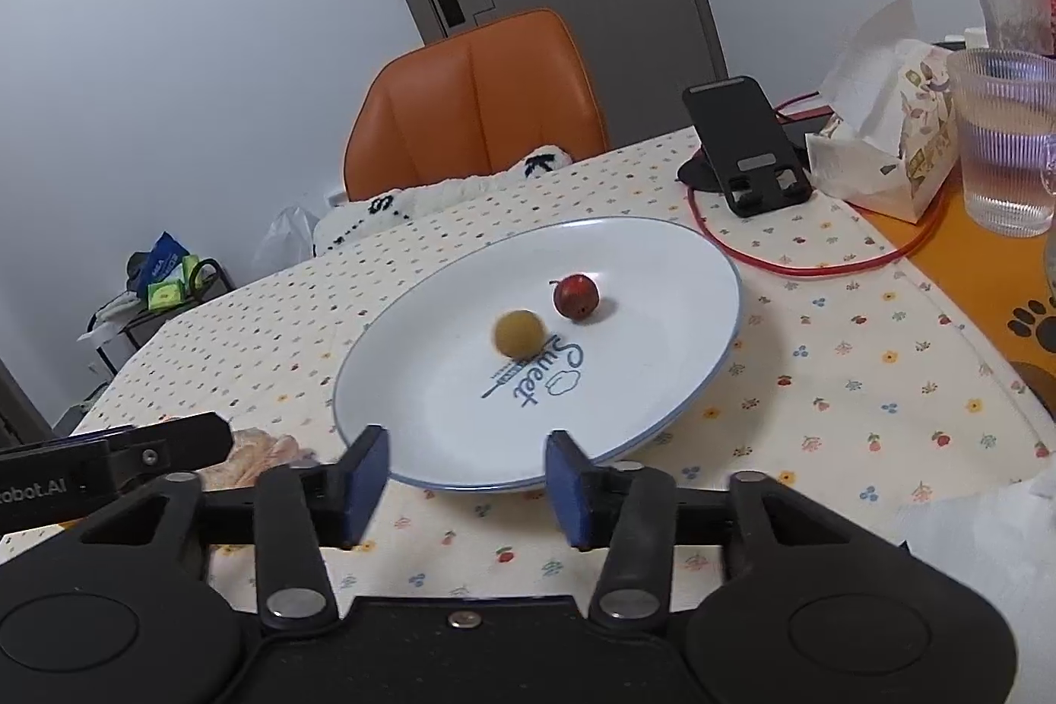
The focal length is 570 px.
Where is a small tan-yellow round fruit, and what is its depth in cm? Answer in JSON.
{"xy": [519, 332], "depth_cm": 29.3}
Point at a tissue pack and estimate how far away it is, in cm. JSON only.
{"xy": [892, 144], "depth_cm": 25.1}
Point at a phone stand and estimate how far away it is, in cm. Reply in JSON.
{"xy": [748, 144], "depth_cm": 35.9}
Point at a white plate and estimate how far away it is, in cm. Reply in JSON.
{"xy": [661, 266], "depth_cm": 29.2}
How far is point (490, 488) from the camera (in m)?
0.189
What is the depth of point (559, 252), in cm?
34.2
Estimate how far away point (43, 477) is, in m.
0.125
